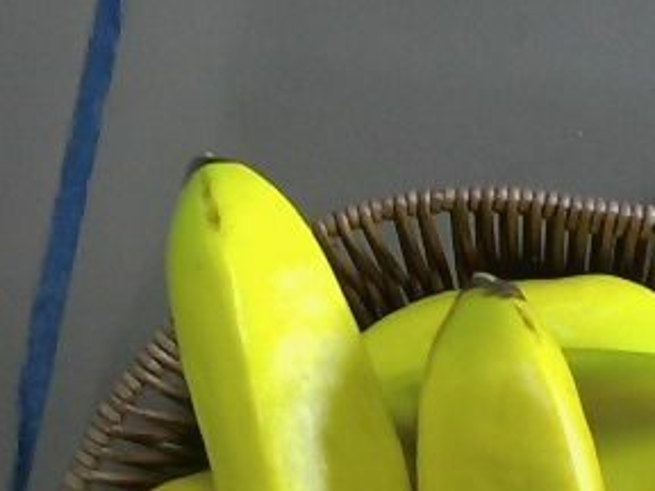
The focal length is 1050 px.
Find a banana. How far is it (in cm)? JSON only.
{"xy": [312, 476], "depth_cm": 21.4}
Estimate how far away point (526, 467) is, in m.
0.203
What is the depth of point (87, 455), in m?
0.273
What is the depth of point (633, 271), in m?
0.280
